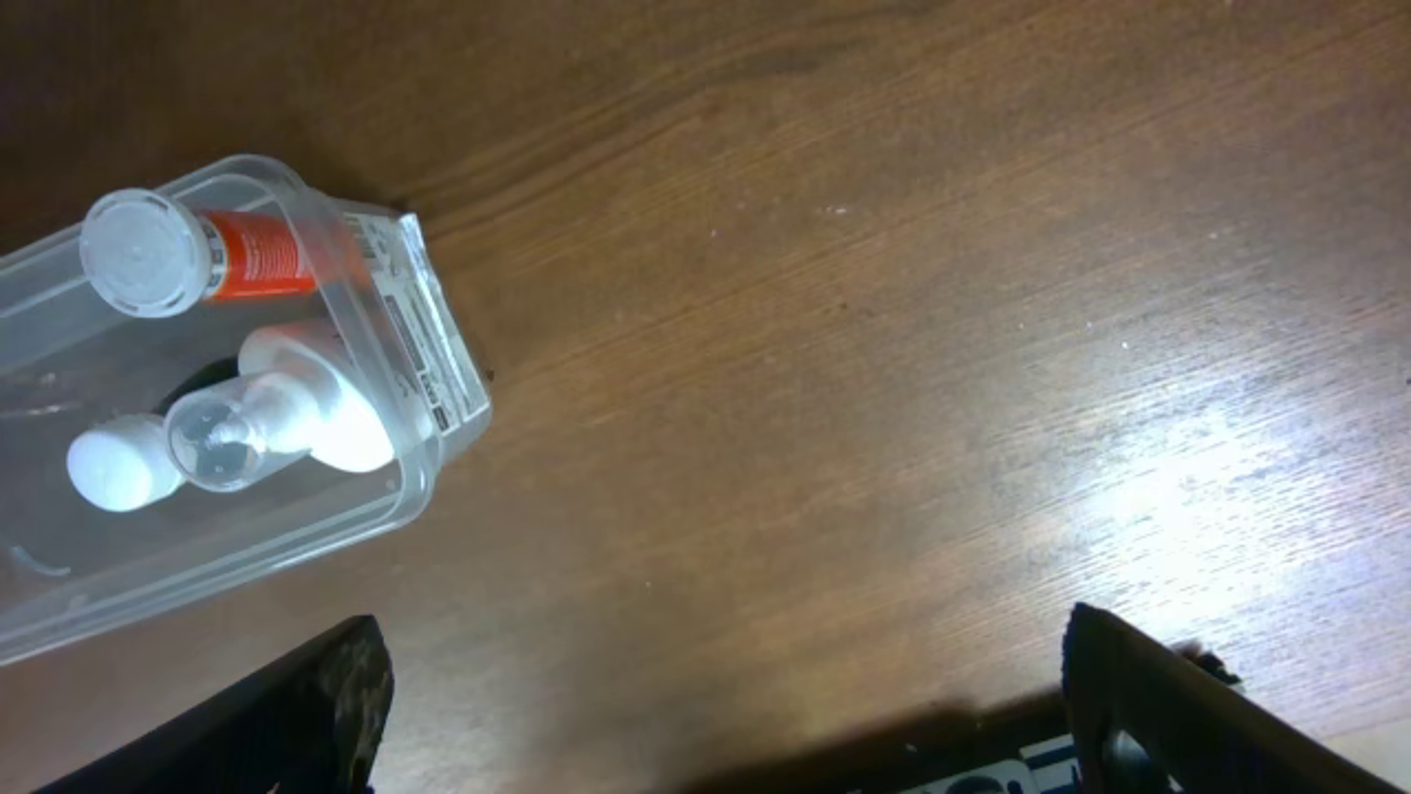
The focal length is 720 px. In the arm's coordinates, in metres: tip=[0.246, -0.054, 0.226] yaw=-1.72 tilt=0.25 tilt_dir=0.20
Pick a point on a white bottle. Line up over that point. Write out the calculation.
White bottle: pixel (292, 411)
Spot straight below the gripper: (746, 369)
Gap right in the image ≈ -0.137 m
Gap up in the image ≈ 0.004 m
Image right, in the arm's axes = (cos(yaw), sin(yaw)) = (cos(-1.72), sin(-1.72)) = (-0.149, -0.989)
Image up, in the arm's axes = (-sin(yaw), cos(yaw)) = (0.989, -0.149)
Move = gap right × image right + gap up × image up = -0.137 × (-0.149, -0.989) + 0.004 × (0.989, -0.149) = (0.024, 0.135) m
Goal = tip + move = (0.246, -0.054) + (0.024, 0.135) = (0.270, 0.081) m
Distance to move = √(0.024² + 0.135²) = 0.137 m
Already lined up (within 0.02 m)? 0.137 ≥ 0.02, so no
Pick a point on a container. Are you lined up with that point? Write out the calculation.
Container: pixel (100, 570)
Spot straight below the gripper: (746, 369)
Gap right in the image ≈ -0.346 m
Gap up in the image ≈ -0.118 m
Image right, in the arm's axes = (cos(yaw), sin(yaw)) = (cos(-1.72), sin(-1.72)) = (-0.149, -0.989)
Image up, in the arm's axes = (-sin(yaw), cos(yaw)) = (0.989, -0.149)
Move = gap right × image right + gap up × image up = -0.346 × (-0.149, -0.989) + (-0.118) × (0.989, -0.149) = (-0.065, 0.360) m
Goal = tip + move = (0.246, -0.054) + (-0.065, 0.360) = (0.181, 0.306) m
Distance to move = √((-0.065)² + 0.360²) = 0.366 m
Lined up (within 0.02 m)? 0.366 ≥ 0.02, so no
